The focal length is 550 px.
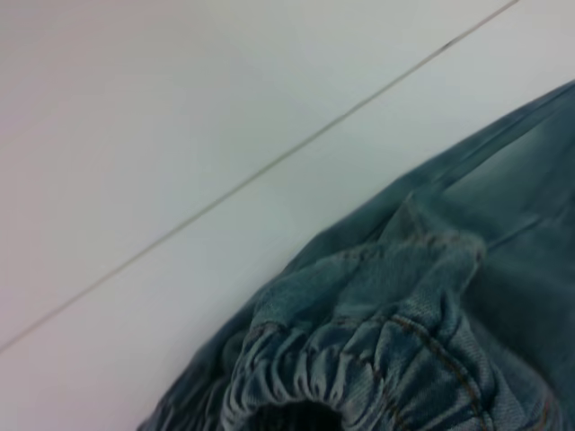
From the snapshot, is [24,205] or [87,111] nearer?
[24,205]

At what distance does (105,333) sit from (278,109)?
0.234 m

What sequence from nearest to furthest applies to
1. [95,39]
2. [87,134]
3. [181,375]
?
1. [181,375]
2. [87,134]
3. [95,39]

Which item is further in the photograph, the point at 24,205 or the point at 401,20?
the point at 401,20

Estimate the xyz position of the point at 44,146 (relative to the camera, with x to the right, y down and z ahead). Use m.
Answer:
(-0.205, -0.062, 0.477)

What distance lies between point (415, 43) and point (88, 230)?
0.335 m

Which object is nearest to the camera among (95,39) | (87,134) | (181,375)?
(181,375)

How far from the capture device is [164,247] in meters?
0.390

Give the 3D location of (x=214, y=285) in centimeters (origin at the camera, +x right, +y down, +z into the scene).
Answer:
(-4.5, 4.5, 36.4)

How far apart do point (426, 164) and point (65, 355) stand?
282mm

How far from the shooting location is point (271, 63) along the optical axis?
519mm

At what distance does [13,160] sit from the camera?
0.470 m

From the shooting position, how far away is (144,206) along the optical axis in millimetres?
418

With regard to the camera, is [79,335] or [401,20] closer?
[79,335]

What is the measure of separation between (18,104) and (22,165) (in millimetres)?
91

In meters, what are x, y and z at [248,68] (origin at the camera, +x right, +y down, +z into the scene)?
(-0.031, -0.141, 0.518)

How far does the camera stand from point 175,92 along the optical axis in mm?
506

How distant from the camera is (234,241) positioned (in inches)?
15.22

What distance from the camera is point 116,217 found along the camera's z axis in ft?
1.356

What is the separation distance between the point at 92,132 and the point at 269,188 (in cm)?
17.8

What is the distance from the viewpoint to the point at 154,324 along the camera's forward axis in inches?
13.79

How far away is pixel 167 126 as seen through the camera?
476mm

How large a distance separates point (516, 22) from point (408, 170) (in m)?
0.219
